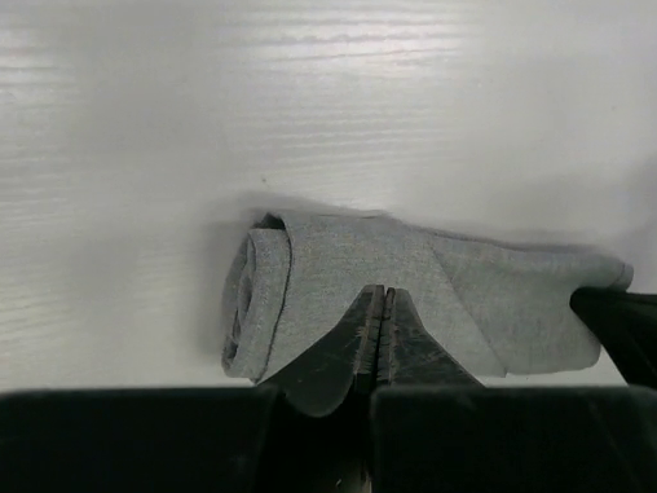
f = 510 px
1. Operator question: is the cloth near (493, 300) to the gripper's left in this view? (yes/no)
no
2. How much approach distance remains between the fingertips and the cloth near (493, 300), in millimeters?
81 mm
